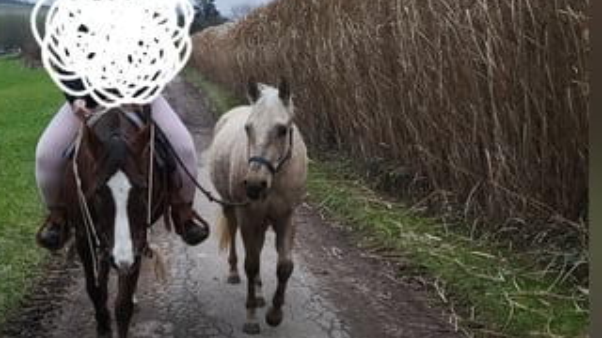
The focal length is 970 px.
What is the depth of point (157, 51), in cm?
348.0
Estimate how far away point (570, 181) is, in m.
5.901
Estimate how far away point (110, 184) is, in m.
4.454
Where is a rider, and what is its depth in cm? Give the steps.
Position in the image: (61, 145)
Edge pixels: (34, 151), (194, 179)
Apparent size = √((194 − 34)² + (179 − 151)²) = 162 px
True size ≈ 84.0 cm
Depth = focal length × true size / apparent size = 970 × 84.0 / 162 = 503.0 cm
